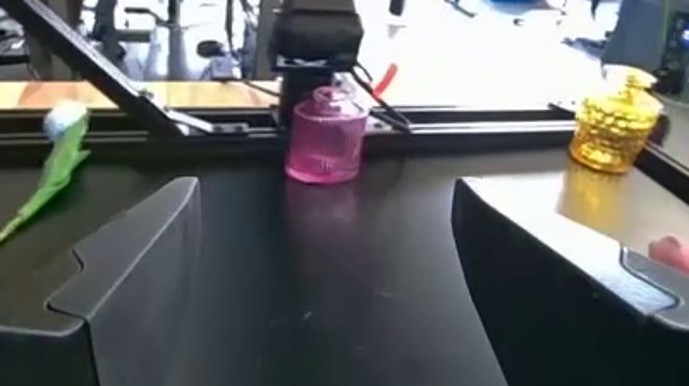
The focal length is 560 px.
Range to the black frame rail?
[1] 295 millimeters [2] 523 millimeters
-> [2] 523 millimeters
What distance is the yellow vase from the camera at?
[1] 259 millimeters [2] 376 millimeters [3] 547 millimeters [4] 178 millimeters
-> [3] 547 millimeters
